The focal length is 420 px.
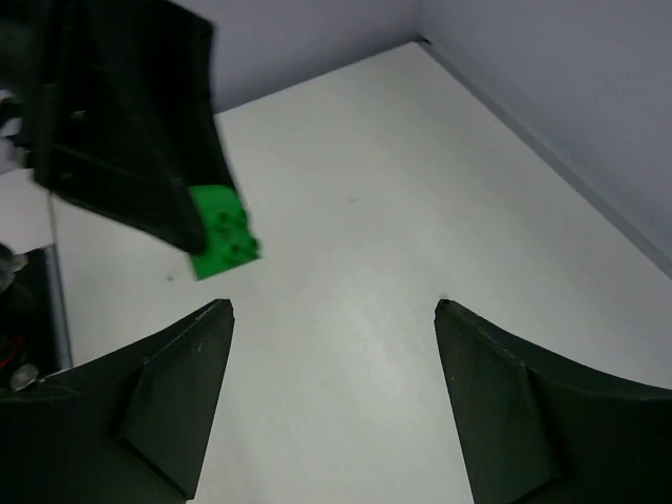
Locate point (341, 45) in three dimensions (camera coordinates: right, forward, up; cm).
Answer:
(1.8, 77.5, 38.5)

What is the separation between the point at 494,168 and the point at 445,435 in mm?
383

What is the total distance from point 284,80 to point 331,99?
0.117 metres

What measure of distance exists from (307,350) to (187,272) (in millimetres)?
198

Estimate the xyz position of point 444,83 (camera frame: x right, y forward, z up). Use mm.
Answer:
(197, 721, 292)

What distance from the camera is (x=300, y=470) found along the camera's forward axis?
1.368ft

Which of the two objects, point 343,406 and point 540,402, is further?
point 343,406

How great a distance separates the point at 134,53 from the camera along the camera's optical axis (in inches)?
7.13

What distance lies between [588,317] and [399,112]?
41.7 centimetres

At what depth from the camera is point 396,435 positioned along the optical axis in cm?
42.9

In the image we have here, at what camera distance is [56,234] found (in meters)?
0.602

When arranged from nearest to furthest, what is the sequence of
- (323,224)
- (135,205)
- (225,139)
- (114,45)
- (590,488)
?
(590,488) → (114,45) → (135,205) → (323,224) → (225,139)

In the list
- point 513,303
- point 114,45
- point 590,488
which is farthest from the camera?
point 513,303

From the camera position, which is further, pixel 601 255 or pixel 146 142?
pixel 601 255

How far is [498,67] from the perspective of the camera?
0.655 meters

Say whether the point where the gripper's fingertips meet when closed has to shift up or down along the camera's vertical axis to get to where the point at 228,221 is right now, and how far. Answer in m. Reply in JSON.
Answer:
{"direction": "up", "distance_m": 0.035}

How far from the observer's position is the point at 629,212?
543 millimetres

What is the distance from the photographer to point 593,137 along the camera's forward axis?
1.798 feet

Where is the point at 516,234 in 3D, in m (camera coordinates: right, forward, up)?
(0.244, 0.547, 0.021)

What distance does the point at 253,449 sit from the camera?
43.1 centimetres

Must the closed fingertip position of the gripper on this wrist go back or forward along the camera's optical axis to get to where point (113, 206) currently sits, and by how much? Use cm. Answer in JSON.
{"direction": "forward", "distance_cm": 4.8}

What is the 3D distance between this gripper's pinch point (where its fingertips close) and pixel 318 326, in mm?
357

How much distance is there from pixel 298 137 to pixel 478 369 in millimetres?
617

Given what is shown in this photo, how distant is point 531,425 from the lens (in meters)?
0.075

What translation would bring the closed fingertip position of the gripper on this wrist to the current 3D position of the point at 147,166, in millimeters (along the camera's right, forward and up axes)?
(-84, 37, 59)

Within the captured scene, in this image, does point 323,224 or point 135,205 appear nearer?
point 135,205

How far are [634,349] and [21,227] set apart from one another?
0.830 meters
